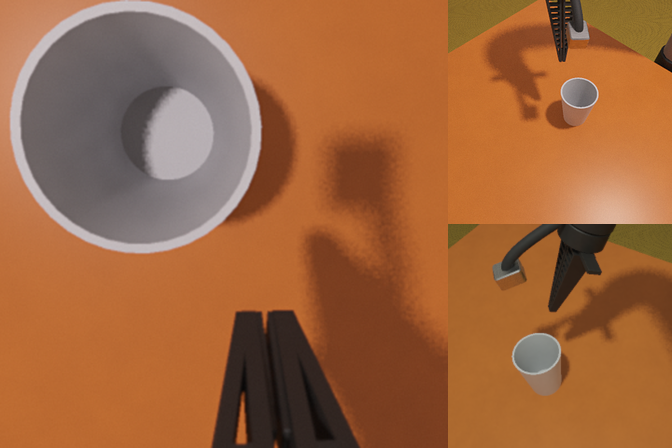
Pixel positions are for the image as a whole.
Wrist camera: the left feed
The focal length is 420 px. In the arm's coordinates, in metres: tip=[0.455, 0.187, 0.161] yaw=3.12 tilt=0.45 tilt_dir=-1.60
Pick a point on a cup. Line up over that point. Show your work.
Cup: pixel (136, 127)
Where the gripper would land: (230, 208)
Gap right in the image ~ -0.050 m
Gap up in the image ~ 0.045 m
Image right, in the arm's axes = (cos(yaw), sin(yaw)) = (cos(3.12), sin(3.12)) = (-1.000, 0.022)
Image up, in the arm's axes = (-sin(yaw), cos(yaw)) = (-0.022, -1.000)
Move = gap right * image right + gap up * image up = -0.050 * (-1.000, 0.022) + 0.045 * (-0.022, -1.000) = (0.049, -0.046) m
Goal = tip + move = (0.455, 0.187) + (0.049, -0.046) = (0.504, 0.141) m
Length of the move = sqrt(0.049**2 + (-0.046)**2) = 0.067 m
Already lined up (within 0.02 m)? 0.067 >= 0.02, so no
